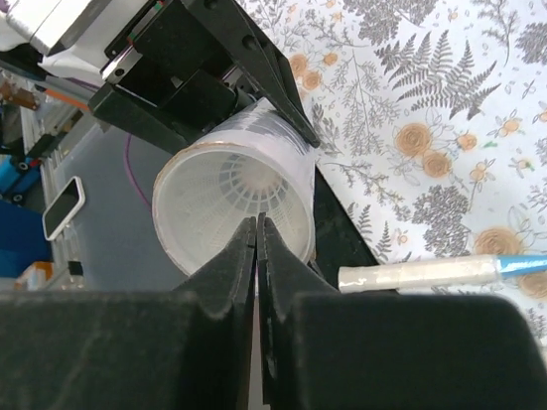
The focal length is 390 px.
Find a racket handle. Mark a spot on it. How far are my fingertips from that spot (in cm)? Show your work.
Where the fingertips would meet: at (256, 226), depth ≈ 14.9 cm
Racket handle: at (429, 274), depth ≈ 38.8 cm
Ahead = object depth − fingertip depth = 38.8 − 14.9 = 23.9 cm
Right of the fingertips ≈ 17.0 cm
Down from the fingertips ≈ 7.9 cm
Total distance = √(ahead² + right² + down²) = √(23.9² + 17.0² + 7.9²) = 30.4 cm
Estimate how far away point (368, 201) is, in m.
0.47
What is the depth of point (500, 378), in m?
0.03
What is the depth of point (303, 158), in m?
0.20
